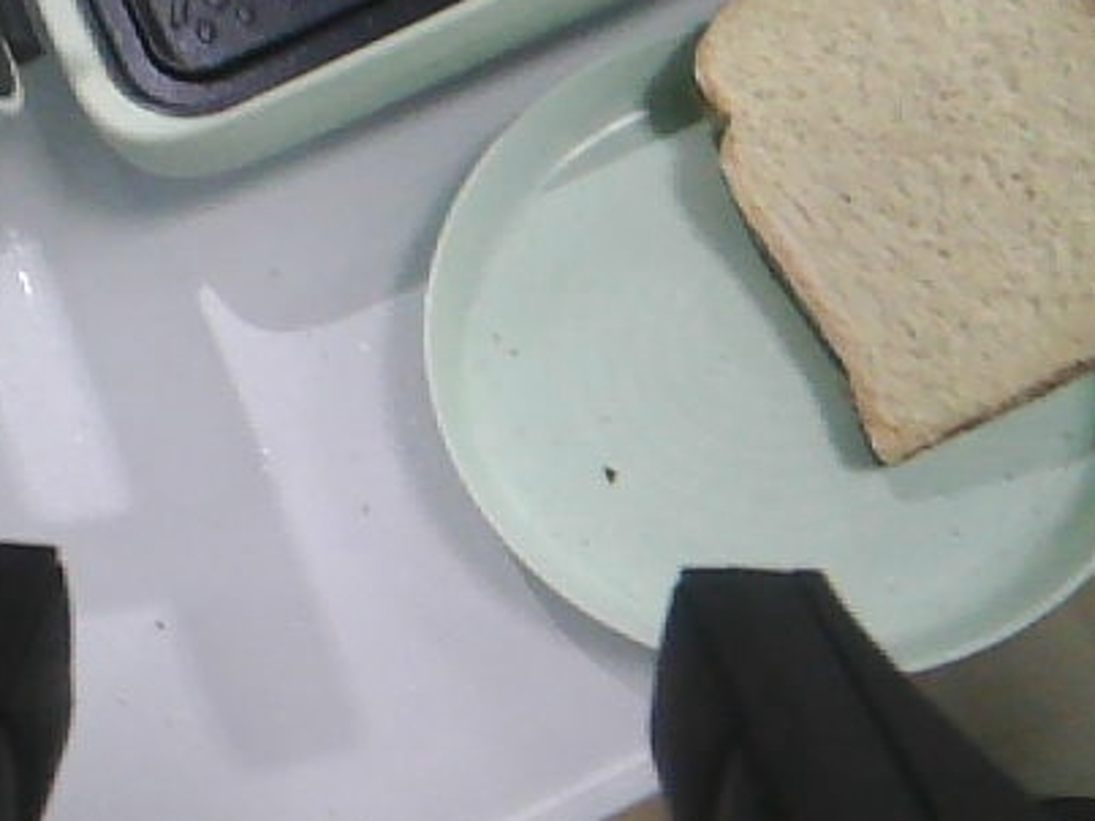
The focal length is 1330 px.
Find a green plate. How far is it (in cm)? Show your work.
Pixel: (648, 417)
Opposite edges: (454, 205), (1060, 595)
Size in the image = sqrt((1060 - 454)^2 + (595 - 205)^2) = 721 px
True size ≈ 17.8 cm
Depth = focal length * true size / size in the image = 1330 * 17.8 / 721 = 32.8 cm
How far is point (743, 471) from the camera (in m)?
0.349
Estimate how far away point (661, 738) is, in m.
0.110
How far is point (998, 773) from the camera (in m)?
0.084
